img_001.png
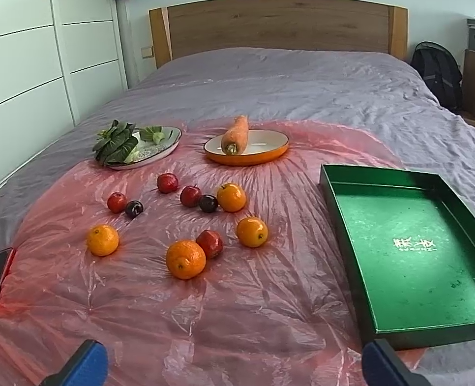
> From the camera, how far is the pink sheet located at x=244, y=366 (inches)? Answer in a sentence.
Seen from the camera, the pink sheet located at x=244, y=366 lies at a depth of 8.7 in.
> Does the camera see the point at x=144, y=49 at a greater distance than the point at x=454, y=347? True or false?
true
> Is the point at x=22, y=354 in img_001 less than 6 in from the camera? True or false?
false
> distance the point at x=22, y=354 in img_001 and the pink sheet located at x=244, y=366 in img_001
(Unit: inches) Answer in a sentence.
As the crow flies, the point at x=22, y=354 in img_001 to the pink sheet located at x=244, y=366 in img_001 is 9.6 in.
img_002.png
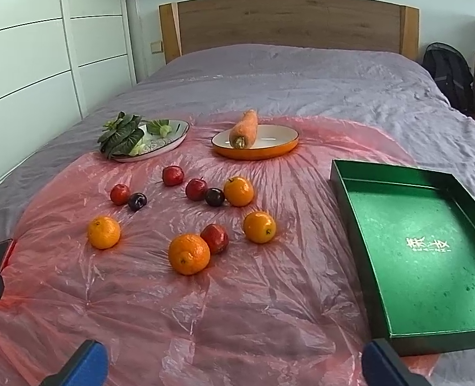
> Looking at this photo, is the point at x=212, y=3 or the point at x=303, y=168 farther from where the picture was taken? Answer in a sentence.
Out of the point at x=212, y=3 and the point at x=303, y=168, the one further from the camera is the point at x=212, y=3.
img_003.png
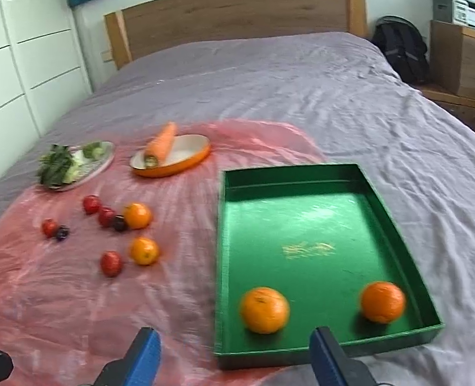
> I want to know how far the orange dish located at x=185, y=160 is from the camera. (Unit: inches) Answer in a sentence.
Measured from the camera, the orange dish located at x=185, y=160 is 22.4 in away.
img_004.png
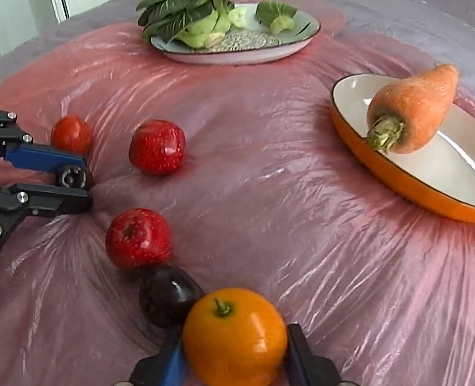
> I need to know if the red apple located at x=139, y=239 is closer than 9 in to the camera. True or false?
true
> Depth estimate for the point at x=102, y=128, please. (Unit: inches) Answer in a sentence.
In camera coordinates, the point at x=102, y=128 has a depth of 8.0 in.
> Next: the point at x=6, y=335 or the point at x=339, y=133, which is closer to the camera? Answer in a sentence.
Out of the point at x=6, y=335 and the point at x=339, y=133, closest to the camera is the point at x=6, y=335.
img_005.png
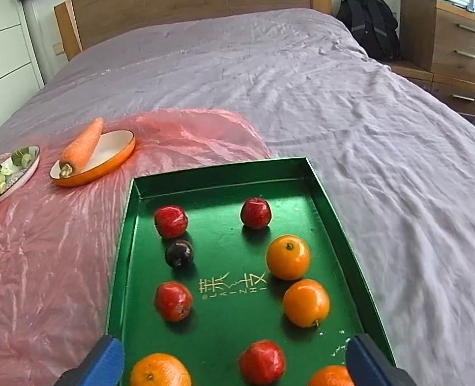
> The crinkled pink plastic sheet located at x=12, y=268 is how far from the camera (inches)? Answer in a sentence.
The crinkled pink plastic sheet located at x=12, y=268 has a depth from the camera of 12.4 in.
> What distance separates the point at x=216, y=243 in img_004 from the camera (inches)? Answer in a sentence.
The point at x=216, y=243 in img_004 is at a depth of 5.6 in.
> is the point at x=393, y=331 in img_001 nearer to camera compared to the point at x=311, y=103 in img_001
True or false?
true
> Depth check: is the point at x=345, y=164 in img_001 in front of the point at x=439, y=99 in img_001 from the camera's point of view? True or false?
true
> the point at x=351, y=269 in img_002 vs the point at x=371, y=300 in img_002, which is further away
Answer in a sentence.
For the point at x=351, y=269 in img_002 versus the point at x=371, y=300 in img_002, the deeper object is the point at x=351, y=269 in img_002.
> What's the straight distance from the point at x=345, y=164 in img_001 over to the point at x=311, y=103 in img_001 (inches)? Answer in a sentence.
The distance of the point at x=345, y=164 in img_001 from the point at x=311, y=103 in img_001 is about 18.5 in.
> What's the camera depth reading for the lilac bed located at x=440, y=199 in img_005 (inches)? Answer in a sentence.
From the lens, the lilac bed located at x=440, y=199 in img_005 is about 12.9 in away.
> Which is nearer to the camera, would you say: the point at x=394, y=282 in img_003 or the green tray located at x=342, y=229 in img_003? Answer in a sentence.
Of the point at x=394, y=282 in img_003 and the green tray located at x=342, y=229 in img_003, the shallower in depth is the point at x=394, y=282 in img_003.
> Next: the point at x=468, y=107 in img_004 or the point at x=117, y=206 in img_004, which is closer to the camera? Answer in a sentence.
Looking at the point at x=468, y=107 in img_004 and the point at x=117, y=206 in img_004, the camera sits closer to the point at x=117, y=206 in img_004.
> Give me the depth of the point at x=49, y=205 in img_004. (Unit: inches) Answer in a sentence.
The camera is separated from the point at x=49, y=205 in img_004 by 6.0 in.
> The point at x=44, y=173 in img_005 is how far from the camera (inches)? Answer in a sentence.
Seen from the camera, the point at x=44, y=173 in img_005 lies at a depth of 20.6 in.
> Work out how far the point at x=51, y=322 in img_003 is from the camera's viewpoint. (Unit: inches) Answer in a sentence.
The point at x=51, y=322 in img_003 lies at roughly 12.1 in from the camera.
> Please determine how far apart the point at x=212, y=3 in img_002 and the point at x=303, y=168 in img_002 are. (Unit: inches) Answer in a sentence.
As the crow flies, the point at x=212, y=3 in img_002 to the point at x=303, y=168 in img_002 is 64.2 in.
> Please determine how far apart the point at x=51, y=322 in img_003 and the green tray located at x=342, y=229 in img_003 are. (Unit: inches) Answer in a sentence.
A straight line from the point at x=51, y=322 in img_003 to the green tray located at x=342, y=229 in img_003 would be 15.8 in long.
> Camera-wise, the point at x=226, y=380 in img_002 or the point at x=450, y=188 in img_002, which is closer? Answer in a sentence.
Of the point at x=226, y=380 in img_002 and the point at x=450, y=188 in img_002, the camera is closer to the point at x=226, y=380 in img_002.
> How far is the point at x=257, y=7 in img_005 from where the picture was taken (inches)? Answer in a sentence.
The distance from the camera to the point at x=257, y=7 in img_005 is 57.0 in.
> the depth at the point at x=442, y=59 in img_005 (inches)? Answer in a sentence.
Measured from the camera, the point at x=442, y=59 in img_005 is 48.1 in away.
